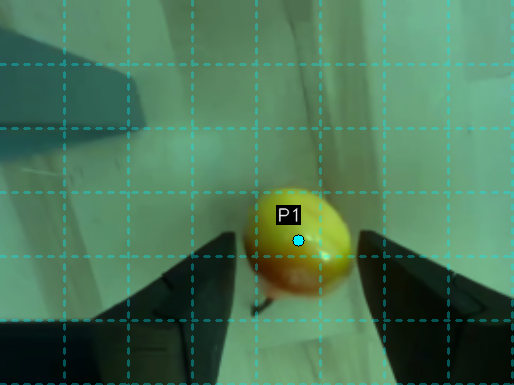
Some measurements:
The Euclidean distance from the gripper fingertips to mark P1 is 1.8 cm.
